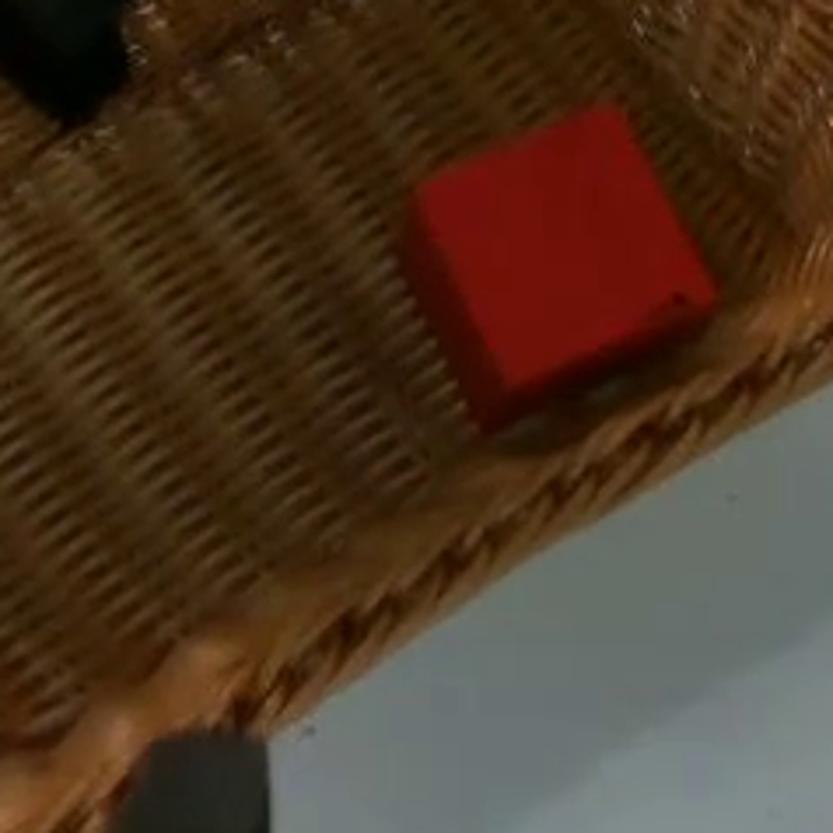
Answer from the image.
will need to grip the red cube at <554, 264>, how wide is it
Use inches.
2.2 inches
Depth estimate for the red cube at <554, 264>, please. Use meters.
0.444 meters
